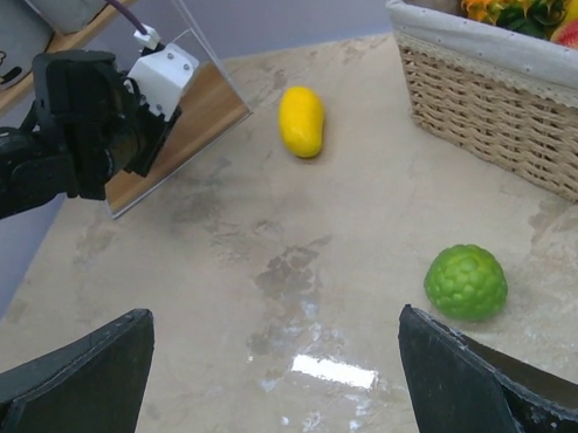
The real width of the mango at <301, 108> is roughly 2.4 inches.
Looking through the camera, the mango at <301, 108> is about 25.0 inches away.
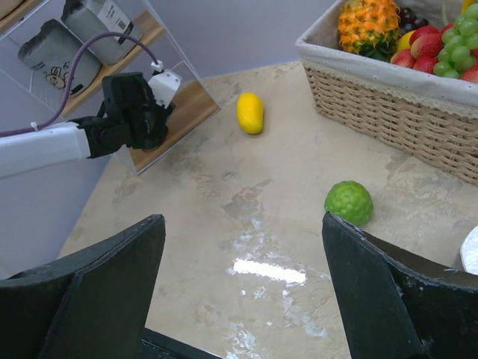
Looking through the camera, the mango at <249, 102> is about 26.9 inches away.
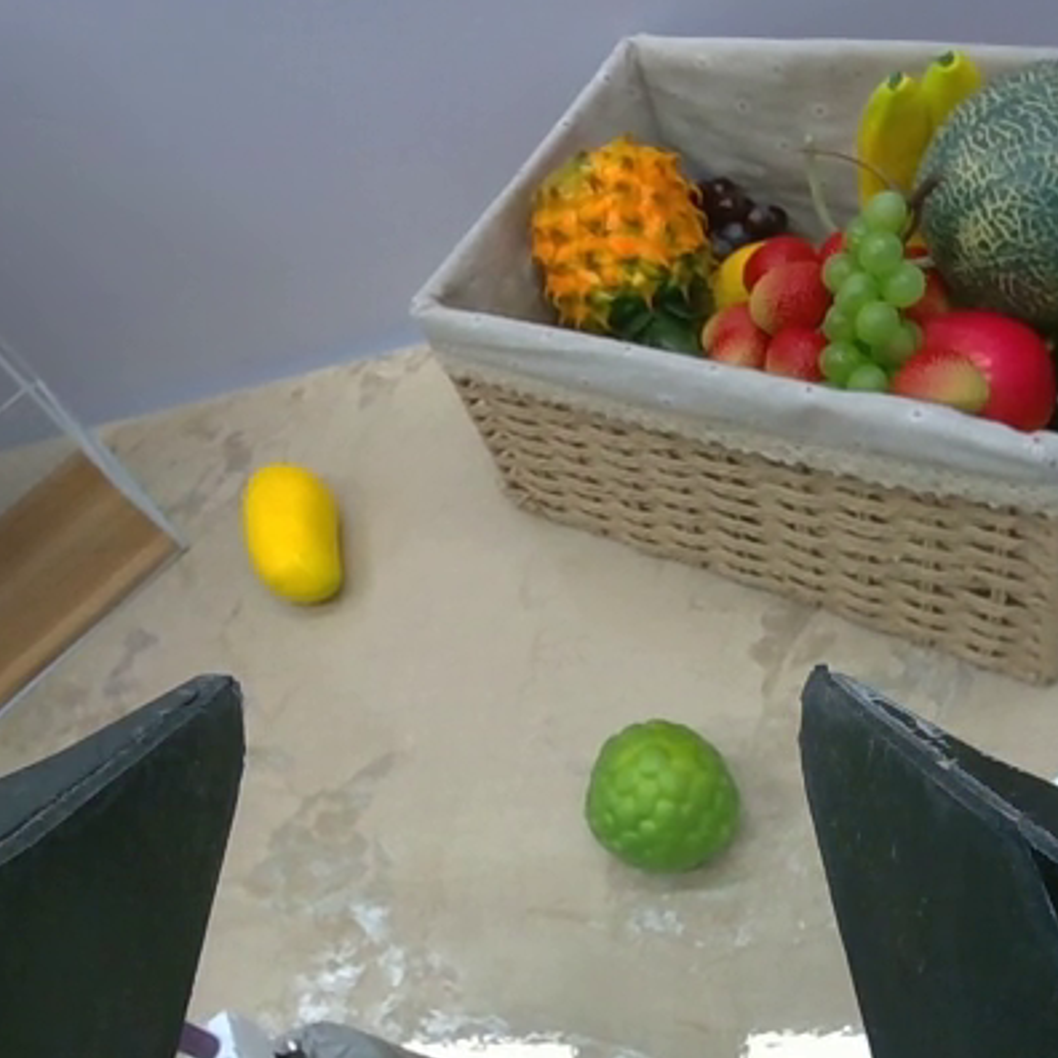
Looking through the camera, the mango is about 27.4 inches away.
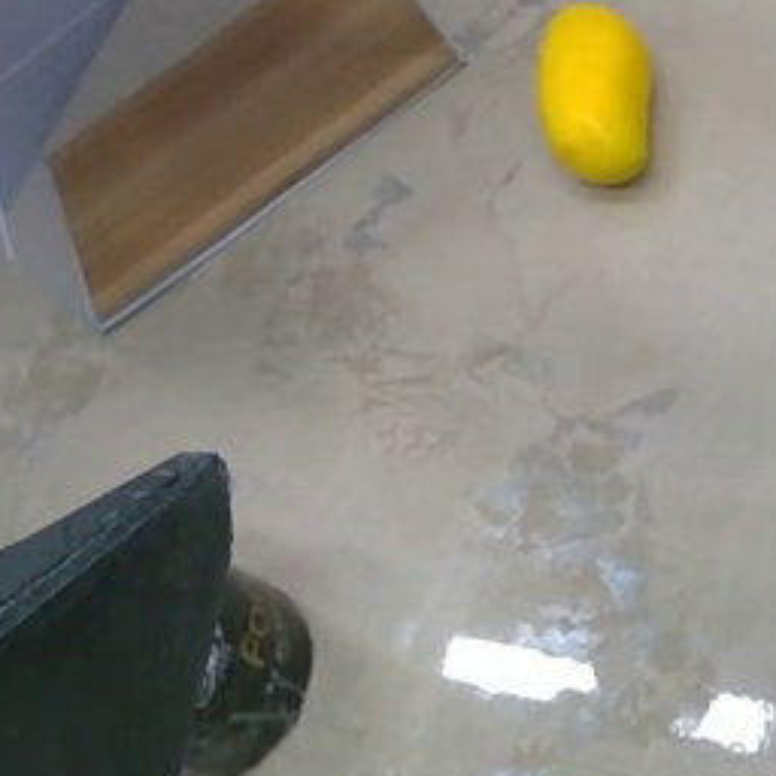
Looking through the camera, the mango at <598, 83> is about 25.3 inches away.
